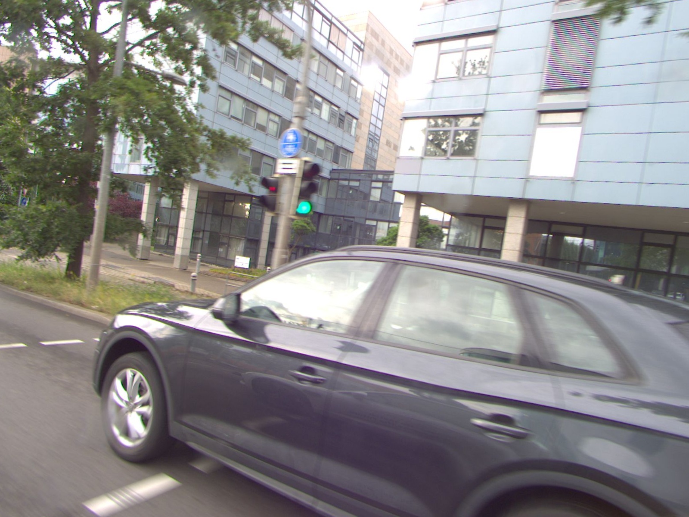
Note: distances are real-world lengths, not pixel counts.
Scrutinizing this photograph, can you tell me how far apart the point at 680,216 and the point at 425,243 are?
13.4 m

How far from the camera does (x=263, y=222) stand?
119 feet

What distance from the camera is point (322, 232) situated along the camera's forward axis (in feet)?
141

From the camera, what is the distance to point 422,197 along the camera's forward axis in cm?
2047

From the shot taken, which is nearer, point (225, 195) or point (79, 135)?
point (79, 135)

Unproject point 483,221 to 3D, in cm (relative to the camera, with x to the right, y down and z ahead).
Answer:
(786, -202, 2386)

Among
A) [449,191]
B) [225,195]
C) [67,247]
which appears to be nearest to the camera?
[67,247]

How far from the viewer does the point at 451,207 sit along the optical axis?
904 inches

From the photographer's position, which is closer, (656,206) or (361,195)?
(656,206)

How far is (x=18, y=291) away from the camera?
9.70 metres

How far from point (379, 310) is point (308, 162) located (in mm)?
4488

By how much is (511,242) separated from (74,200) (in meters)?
15.3

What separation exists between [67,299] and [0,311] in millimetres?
1280

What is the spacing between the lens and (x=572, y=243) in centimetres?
2128

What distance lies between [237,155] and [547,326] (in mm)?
13642

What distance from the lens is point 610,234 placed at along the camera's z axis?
20310 mm

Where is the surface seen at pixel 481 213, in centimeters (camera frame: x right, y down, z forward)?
(759, -236, 2332)

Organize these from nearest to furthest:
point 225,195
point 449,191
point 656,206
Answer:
point 656,206, point 449,191, point 225,195

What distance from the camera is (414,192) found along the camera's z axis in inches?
776

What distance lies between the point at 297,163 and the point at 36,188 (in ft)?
29.2

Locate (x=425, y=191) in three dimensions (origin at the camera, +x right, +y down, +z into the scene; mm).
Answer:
(3673, -2907, 19213)

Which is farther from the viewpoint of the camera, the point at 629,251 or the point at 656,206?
the point at 629,251

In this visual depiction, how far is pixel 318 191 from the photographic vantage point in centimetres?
630
